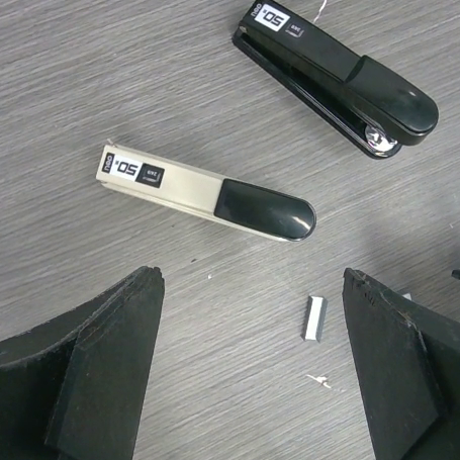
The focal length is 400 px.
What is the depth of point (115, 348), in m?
0.099
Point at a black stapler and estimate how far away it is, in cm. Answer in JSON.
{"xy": [372, 105], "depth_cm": 24.9}
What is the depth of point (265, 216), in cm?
24.7
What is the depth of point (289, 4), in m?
0.296
